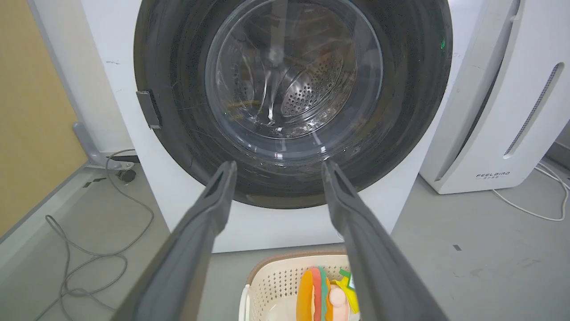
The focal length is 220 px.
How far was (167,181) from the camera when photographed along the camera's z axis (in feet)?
1.513

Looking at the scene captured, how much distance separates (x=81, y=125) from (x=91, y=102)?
107 millimetres

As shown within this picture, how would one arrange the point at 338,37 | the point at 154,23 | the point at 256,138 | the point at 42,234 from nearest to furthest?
the point at 154,23 < the point at 338,37 < the point at 256,138 < the point at 42,234

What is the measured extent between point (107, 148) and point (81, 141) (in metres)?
0.114

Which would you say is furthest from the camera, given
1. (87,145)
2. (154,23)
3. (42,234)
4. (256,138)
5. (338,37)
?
(87,145)

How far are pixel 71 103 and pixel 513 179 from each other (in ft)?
5.823

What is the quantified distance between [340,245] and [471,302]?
347 mm

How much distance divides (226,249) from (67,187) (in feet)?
2.478

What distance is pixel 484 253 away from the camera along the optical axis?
62.3cm

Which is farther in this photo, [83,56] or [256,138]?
[83,56]

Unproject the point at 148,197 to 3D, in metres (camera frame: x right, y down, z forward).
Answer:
(-0.522, 0.168, 0.847)

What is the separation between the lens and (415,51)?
0.325 metres

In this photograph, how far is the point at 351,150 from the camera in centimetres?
44.3

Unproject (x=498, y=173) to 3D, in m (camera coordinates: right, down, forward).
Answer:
(0.808, 0.071, 0.771)

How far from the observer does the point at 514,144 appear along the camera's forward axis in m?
0.697

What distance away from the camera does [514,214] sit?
740 mm

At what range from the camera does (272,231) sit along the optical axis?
22.61 inches

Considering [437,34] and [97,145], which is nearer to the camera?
[437,34]

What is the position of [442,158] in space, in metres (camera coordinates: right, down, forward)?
(0.592, 0.017, 0.785)

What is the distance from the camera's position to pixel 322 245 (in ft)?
2.084

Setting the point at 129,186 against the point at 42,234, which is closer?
the point at 42,234

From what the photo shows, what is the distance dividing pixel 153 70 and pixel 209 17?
0.114 m

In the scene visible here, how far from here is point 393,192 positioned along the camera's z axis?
535 mm
